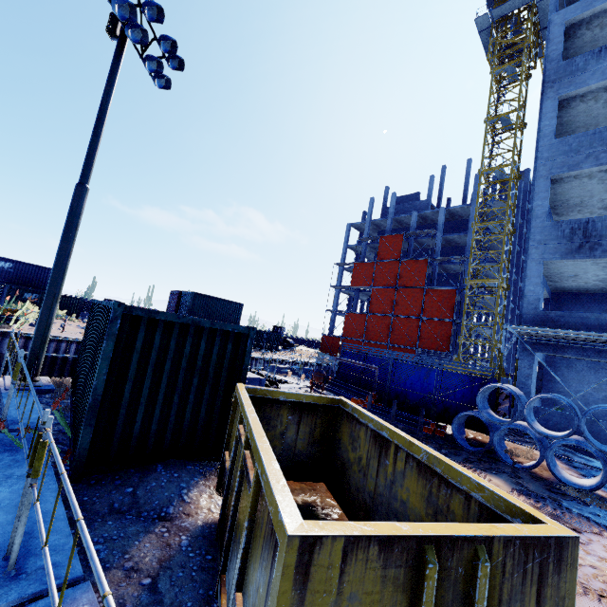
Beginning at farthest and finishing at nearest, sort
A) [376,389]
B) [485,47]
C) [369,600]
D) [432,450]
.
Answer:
1. [485,47]
2. [376,389]
3. [432,450]
4. [369,600]

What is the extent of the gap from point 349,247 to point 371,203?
7.96 meters

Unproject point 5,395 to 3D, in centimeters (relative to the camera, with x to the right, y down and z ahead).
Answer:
(-694, 213, 706)

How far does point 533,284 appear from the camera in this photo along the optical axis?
527 inches

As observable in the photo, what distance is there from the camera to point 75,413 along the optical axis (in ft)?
19.1

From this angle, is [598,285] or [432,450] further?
[598,285]

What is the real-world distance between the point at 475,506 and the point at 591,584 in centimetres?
400

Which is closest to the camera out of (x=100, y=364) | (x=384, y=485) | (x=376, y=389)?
(x=384, y=485)

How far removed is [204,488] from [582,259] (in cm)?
1580

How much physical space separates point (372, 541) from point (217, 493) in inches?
150

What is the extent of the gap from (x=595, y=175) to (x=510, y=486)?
1477 centimetres

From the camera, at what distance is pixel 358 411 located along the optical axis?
14.8 feet

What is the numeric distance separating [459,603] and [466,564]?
0.19 metres

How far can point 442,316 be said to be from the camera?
37.3 m

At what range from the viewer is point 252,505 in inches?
89.4

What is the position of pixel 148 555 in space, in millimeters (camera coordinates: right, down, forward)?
(-1669, 2709, 3266)

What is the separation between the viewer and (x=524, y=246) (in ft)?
147

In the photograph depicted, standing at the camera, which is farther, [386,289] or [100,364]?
[386,289]

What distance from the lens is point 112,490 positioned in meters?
4.21

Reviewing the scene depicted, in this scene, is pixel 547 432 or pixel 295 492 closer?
pixel 295 492

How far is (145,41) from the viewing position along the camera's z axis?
906 centimetres

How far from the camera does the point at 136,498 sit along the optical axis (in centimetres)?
413

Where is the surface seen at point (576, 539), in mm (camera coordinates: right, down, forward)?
(1660, 1435, 1848)
